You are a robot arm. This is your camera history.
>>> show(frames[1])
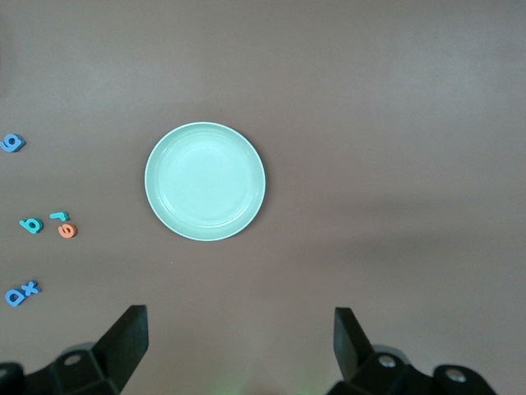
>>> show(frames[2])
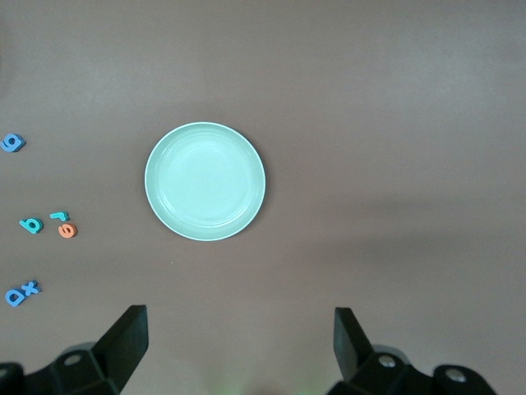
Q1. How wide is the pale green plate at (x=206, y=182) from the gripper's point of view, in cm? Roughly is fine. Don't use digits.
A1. twenty centimetres

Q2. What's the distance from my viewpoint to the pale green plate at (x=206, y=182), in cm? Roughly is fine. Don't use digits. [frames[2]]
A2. fifty-four centimetres

